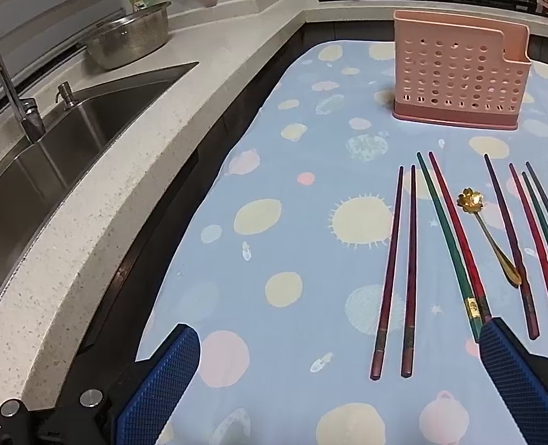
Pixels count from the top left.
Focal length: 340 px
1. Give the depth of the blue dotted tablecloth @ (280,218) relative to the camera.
around 35 cm
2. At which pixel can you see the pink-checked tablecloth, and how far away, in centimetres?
pink-checked tablecloth not visible
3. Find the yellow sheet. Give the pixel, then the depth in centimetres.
yellow sheet not found
